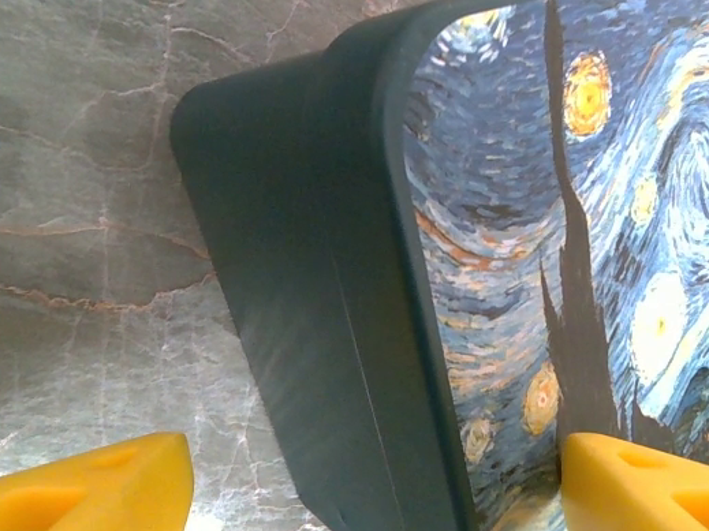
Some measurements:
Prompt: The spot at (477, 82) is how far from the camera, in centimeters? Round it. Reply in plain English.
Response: Its depth is about 6 cm.

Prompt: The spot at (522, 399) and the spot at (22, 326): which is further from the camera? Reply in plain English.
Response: My answer is the spot at (22, 326).

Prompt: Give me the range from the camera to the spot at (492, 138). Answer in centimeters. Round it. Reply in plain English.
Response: The depth is 7 cm.

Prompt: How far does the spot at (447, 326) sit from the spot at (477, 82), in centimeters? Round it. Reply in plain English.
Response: Just about 3 cm.

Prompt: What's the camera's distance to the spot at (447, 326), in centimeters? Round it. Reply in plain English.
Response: Looks like 7 cm.

